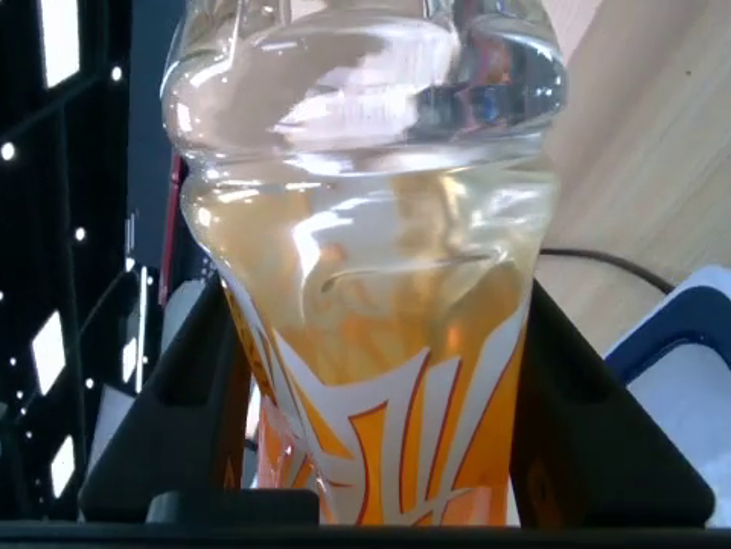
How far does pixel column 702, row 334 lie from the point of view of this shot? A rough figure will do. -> Approximately 0.16 m.
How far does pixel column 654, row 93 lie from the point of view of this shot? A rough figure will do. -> Approximately 0.33 m.
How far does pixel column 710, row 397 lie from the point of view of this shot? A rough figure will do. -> Approximately 0.15 m.
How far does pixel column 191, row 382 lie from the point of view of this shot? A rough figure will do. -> Approximately 0.08 m.
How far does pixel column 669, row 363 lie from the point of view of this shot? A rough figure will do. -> Approximately 0.17 m.
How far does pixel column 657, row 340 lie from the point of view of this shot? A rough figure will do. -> Approximately 0.18 m.
